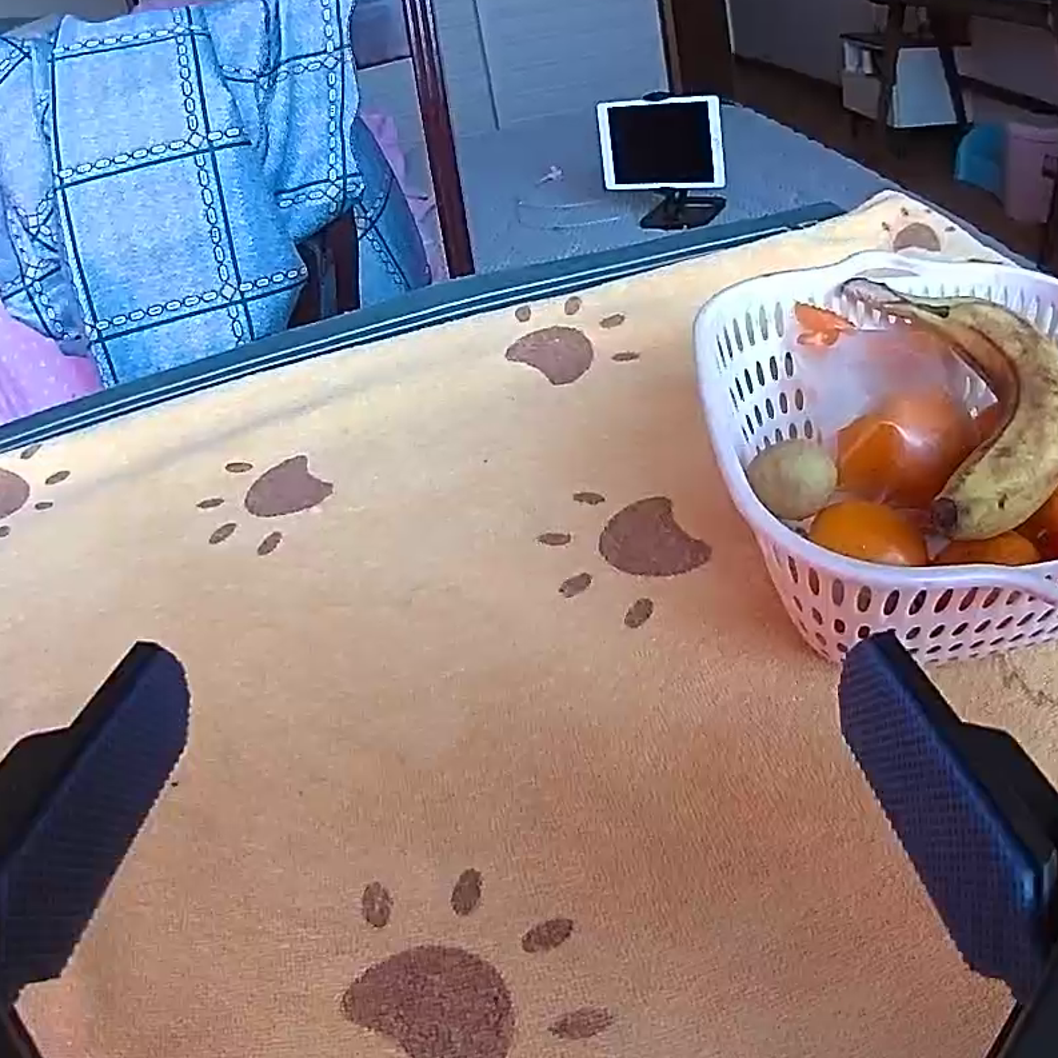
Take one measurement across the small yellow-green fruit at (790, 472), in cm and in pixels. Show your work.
Real size ≈ 2.7 cm
Endpoints: (766, 448), (824, 506)
Size in pixels = √((824 − 766)² + (506 − 448)²) = 82 px
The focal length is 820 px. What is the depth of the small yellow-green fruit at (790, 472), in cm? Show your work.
Depth = focal length × real size ÷ size in pixels = 820 × 2.7 ÷ 82 = 27.0 cm
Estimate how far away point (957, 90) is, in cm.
281.8
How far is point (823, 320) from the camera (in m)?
0.30
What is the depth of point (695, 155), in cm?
141.3
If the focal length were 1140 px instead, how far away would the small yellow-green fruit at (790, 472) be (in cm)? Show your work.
Depth = focal length × real size ÷ size in pixels = 1140 × 2.7 ÷ 82 = 37.5 cm
